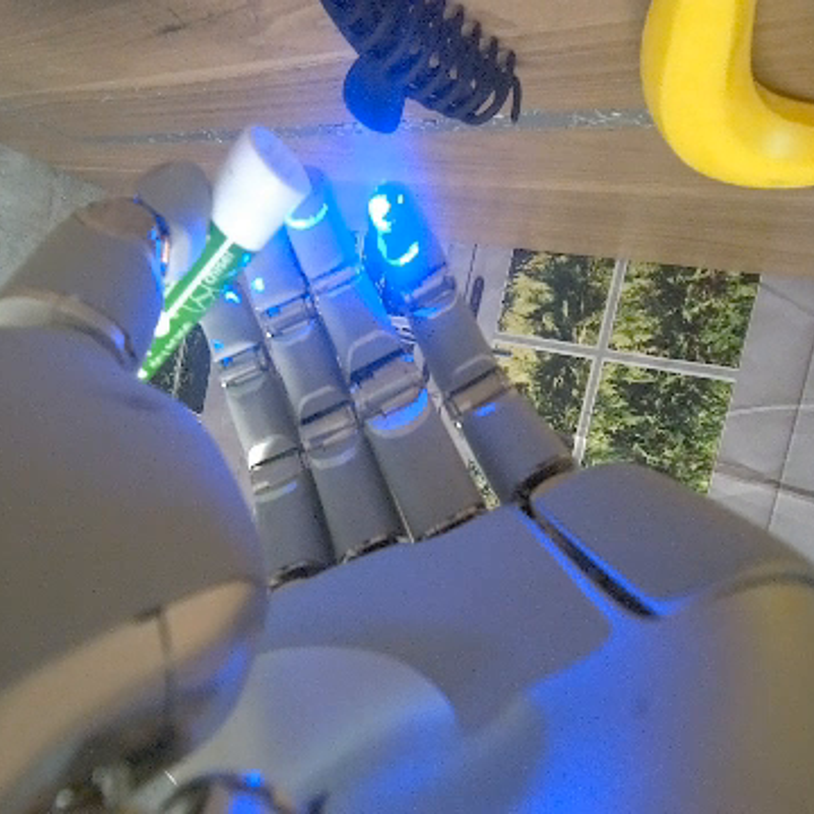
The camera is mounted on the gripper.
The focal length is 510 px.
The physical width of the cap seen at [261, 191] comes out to 24 mm.
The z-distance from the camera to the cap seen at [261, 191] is 118 mm.
